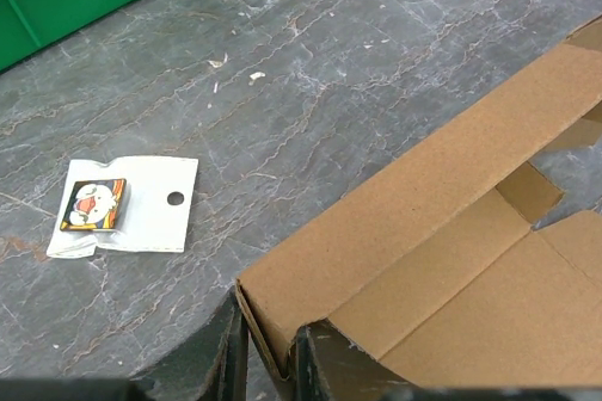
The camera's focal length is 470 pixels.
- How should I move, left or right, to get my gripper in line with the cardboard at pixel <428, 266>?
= right
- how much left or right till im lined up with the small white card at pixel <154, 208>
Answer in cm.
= left by 5.3
